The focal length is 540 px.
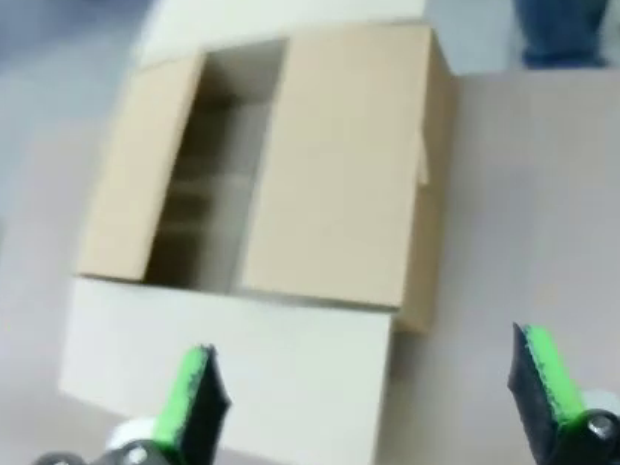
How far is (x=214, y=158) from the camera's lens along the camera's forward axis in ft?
2.097

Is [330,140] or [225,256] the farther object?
[225,256]

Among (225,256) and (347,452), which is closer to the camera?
(347,452)

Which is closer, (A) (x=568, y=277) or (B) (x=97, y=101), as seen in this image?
(A) (x=568, y=277)

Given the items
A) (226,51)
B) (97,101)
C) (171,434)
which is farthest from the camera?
(97,101)

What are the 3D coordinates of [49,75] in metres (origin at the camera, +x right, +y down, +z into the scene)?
(-1.280, -0.760, 2.378)

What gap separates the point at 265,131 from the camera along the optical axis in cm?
60.9

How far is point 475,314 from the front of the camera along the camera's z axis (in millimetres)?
455

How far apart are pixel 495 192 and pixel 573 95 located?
0.126 meters

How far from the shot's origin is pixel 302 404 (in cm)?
38.9

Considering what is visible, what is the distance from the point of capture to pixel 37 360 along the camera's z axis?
699 mm

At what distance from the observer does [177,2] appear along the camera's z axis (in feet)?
1.976

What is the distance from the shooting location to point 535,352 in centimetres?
12.2

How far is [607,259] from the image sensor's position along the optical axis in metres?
0.414

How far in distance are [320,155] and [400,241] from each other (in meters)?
0.097

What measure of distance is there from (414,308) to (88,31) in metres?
2.472

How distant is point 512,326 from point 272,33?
1.162ft

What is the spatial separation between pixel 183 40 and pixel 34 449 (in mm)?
575

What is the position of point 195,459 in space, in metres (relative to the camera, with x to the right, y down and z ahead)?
(-0.027, 0.052, 0.116)

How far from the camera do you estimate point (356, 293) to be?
38.8cm

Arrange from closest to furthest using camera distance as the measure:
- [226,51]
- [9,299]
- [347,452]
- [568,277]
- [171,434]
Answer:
[171,434]
[347,452]
[568,277]
[226,51]
[9,299]

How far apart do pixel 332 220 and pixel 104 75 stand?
2069 millimetres

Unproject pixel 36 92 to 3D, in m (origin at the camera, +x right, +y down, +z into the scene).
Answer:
(-1.351, -0.677, 2.384)
